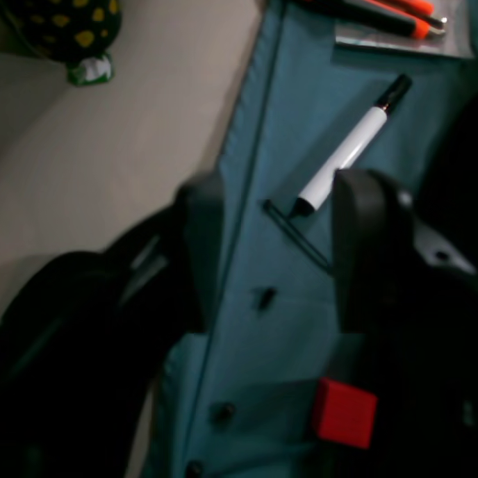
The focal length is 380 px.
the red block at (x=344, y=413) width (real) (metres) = 0.036
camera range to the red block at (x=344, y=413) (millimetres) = 222
